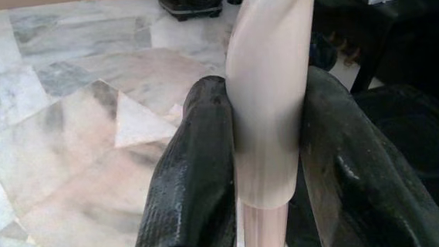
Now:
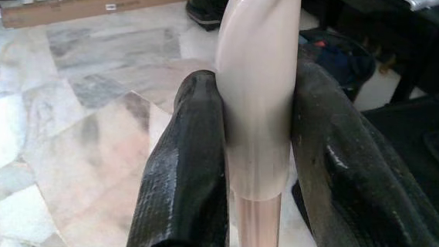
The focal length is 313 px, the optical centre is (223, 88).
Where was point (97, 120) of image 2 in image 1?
[62, 107]
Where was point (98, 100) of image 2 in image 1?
[64, 88]
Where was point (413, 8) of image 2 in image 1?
[370, 2]
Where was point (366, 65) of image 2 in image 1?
[329, 57]
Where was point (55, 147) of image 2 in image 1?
[16, 135]
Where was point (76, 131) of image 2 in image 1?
[40, 119]
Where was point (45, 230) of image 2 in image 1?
[4, 218]
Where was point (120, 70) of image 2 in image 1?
[88, 58]
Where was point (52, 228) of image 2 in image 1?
[12, 217]
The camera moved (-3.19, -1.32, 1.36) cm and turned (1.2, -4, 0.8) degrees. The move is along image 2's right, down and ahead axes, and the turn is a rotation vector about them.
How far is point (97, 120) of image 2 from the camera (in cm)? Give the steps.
Same point in image 1: (62, 107)
Lens distortion: small
Without the rotation = (62, 107) rotated by (-1.2, 4, -0.8) degrees = (89, 115)
Shift in x = 89 - 97 = -8 px, too small to triangulate
Estimated depth ≈ 104.7 cm
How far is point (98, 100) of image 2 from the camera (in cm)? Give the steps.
Same point in image 1: (64, 88)
Lens distortion: small
Without the rotation = (64, 88) rotated by (-1.2, 4, -0.8) degrees = (91, 96)
Shift in x = 91 - 98 = -7 px, too small to triangulate
Estimated depth ≈ 112.1 cm
